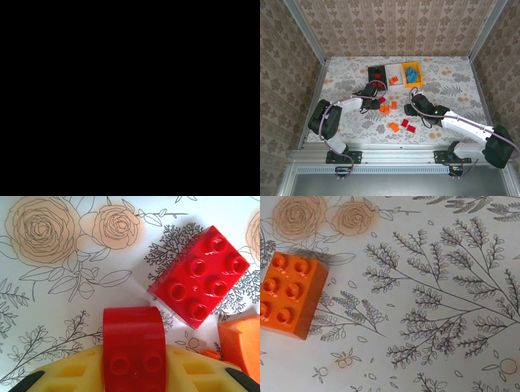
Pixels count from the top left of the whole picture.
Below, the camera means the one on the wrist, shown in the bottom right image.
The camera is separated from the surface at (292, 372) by 234 mm.
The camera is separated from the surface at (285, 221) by 273 mm.
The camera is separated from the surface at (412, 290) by 239 mm.
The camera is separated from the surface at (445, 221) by 251 mm.
